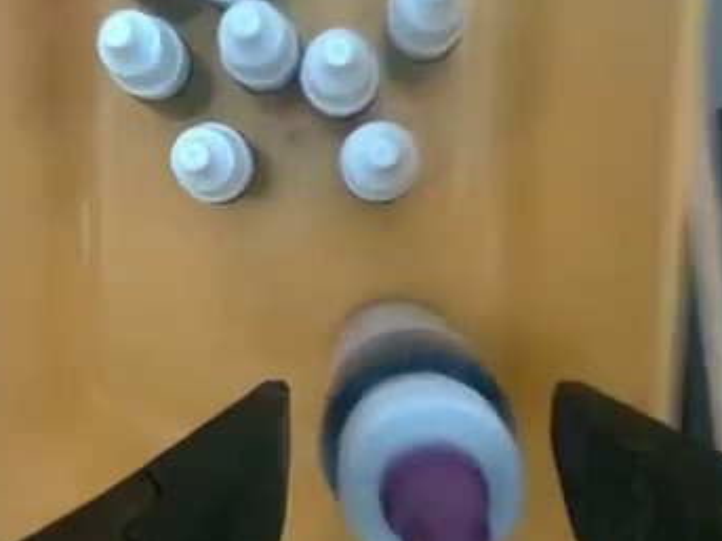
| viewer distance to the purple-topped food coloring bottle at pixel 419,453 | 0.090 meters |
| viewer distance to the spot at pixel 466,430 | 0.093 meters |
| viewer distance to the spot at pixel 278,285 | 0.187 meters |
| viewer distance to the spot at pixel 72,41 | 0.178 meters |
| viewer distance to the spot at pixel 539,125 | 0.167 meters |
